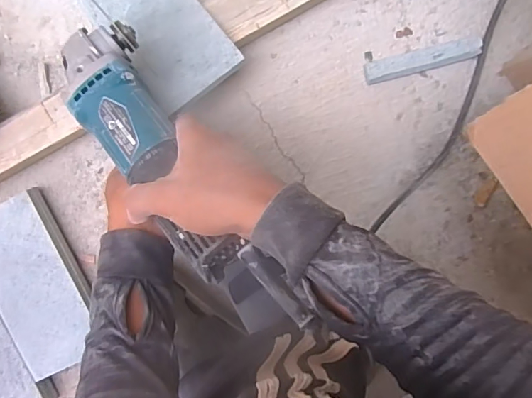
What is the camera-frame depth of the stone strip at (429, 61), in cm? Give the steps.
Opposite edges: (363, 68), (481, 52)
True size across the view: about 12.3 cm
Size in pixels = sqrt((481 - 363)^2 + (68 - 52)^2) = 119 px
Focal length: about 460 px
Depth = focal length * true size / size in pixels = 460 * 12.3 / 119 = 47.5 cm
